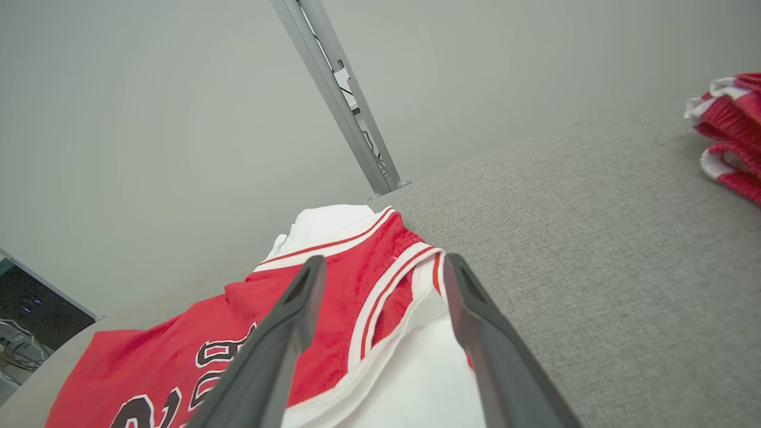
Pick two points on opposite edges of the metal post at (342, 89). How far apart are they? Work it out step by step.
Physical span ≈ 7.1 cm
Endpoints: (324, 99), (358, 82)
Apparent span = √((358 − 324)² + (99 − 82)²) = 38 px
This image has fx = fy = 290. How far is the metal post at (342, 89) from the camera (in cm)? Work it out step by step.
Depth = focal length × physical span / apparent span = 290 × 7.1 / 38 = 54.2 cm
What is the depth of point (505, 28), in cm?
48.8
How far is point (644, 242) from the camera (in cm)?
15.7
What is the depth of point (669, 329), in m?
0.121
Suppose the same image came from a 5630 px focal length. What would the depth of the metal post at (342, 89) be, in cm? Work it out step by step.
Depth = focal length × physical span / apparent span = 5630 × 7.1 / 38 = 1051.9 cm
